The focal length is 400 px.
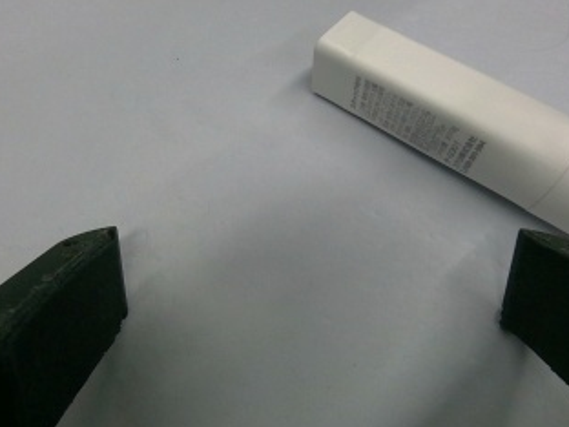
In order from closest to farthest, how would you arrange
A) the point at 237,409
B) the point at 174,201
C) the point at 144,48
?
the point at 237,409
the point at 174,201
the point at 144,48

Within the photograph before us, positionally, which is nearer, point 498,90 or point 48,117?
point 498,90

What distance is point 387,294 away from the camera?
10.1 centimetres

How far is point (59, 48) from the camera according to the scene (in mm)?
138

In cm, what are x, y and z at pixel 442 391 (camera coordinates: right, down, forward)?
(3.6, 4.1, 9.1)

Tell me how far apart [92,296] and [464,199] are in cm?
9.7

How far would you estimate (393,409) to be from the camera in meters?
0.089

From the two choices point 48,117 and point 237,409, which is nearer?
point 237,409

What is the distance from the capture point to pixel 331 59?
11.1 centimetres

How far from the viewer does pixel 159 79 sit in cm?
13.1

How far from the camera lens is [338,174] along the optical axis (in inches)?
4.55

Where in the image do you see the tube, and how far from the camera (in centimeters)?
(476, 134), 9.8 centimeters

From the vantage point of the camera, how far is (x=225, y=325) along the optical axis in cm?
9.7

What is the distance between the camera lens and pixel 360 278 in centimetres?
10.2

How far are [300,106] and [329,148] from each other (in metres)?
0.018

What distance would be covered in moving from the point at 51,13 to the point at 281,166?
0.110 metres

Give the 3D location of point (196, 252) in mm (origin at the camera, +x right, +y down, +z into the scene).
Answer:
(-24, 10, 105)

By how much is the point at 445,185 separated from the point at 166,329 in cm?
8.6
